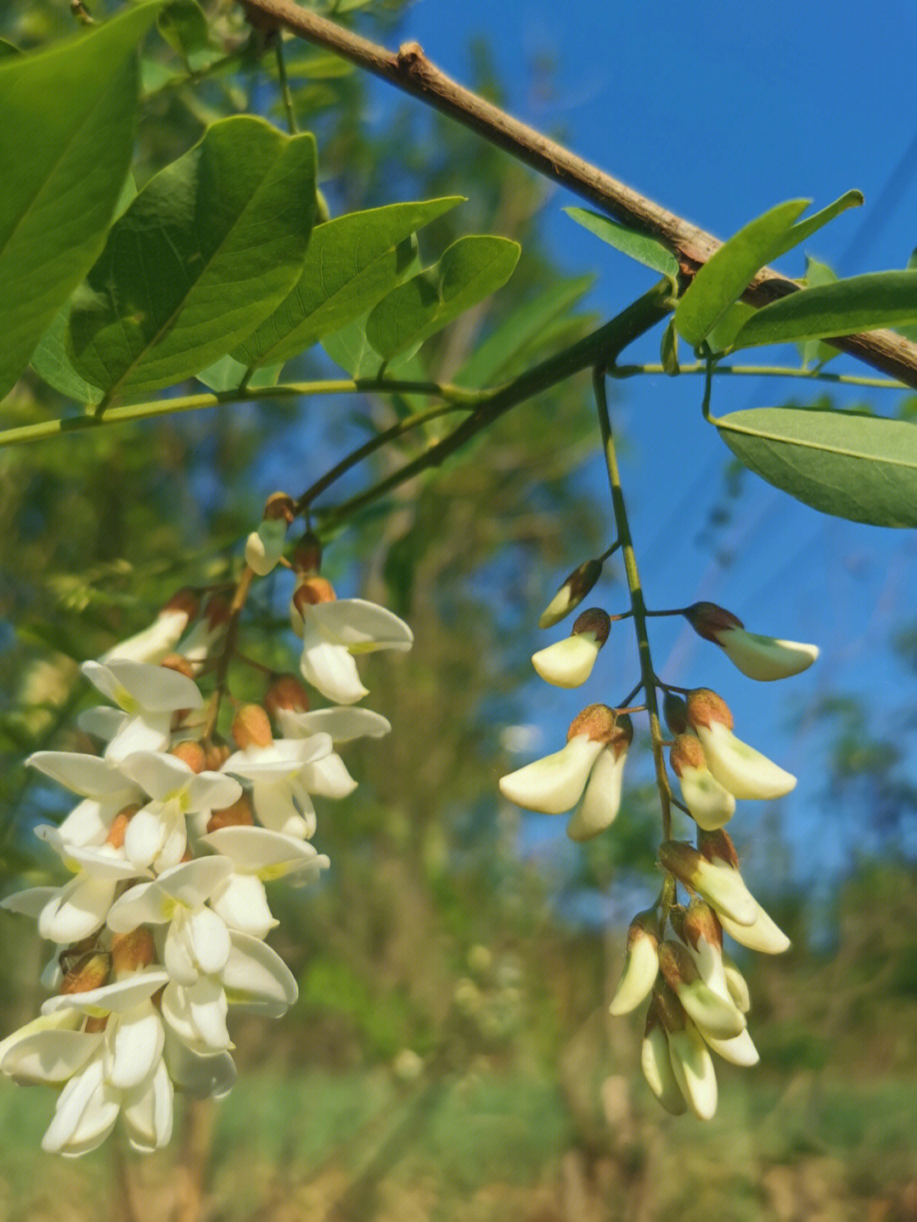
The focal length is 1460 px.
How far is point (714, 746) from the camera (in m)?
0.196
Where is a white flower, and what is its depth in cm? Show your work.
Position in the image: (750, 644)
Opposite edges: (684, 612), (805, 670)
Size in the image = sqrt((805 - 684)^2 + (670 - 612)^2) = 134 px
Actual size ≈ 1.8 cm
Distance from the camera = focal length * actual size / size in the image = 1460 * 1.8 / 134 = 19.6 cm
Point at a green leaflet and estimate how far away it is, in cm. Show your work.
Position in the image: (197, 258)
Opposite edges: (94, 383), (300, 136)
Size in the image = sqrt((300 - 94)^2 + (383 - 136)^2) = 322 px
Actual size ≈ 3.8 cm
Distance from the camera = focal length * actual size / size in the image = 1460 * 3.8 / 322 = 17.2 cm
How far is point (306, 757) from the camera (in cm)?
20.4
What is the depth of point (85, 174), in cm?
14.9
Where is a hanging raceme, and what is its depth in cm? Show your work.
Position in the image: (707, 792)
Opposite edges: (597, 376), (707, 1116)
Size in the image = sqrt((707 - 597)^2 + (1116 - 376)^2) = 748 px
Actual size ≈ 10.1 cm
Distance from the camera = focal length * actual size / size in the image = 1460 * 10.1 / 748 = 19.7 cm
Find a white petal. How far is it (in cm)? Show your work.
Position in the image: (334, 723)
Opposite edges: (278, 720), (390, 726)
Size in the image = sqrt((390 - 278)^2 + (726 - 720)^2) = 112 px
Actual size ≈ 1.6 cm
Distance from the camera = focal length * actual size / size in the image = 1460 * 1.6 / 112 = 20.9 cm
